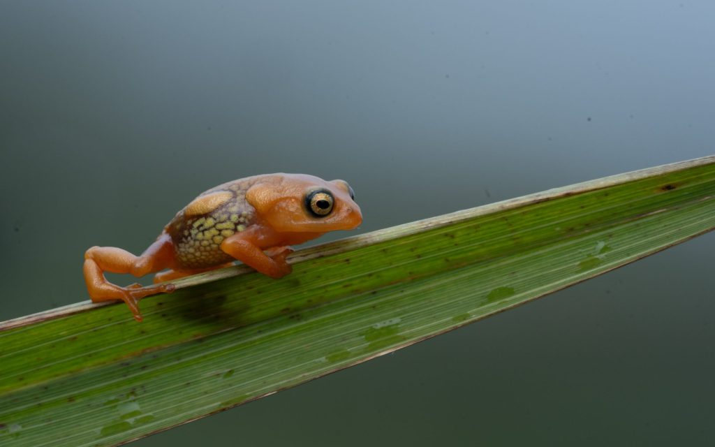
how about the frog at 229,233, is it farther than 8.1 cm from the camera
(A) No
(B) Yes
A
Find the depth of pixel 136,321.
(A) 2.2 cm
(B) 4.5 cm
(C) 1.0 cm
B
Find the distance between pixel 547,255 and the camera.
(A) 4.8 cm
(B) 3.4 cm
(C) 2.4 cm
A
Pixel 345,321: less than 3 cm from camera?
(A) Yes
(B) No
B
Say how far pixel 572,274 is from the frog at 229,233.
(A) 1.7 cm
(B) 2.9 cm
B
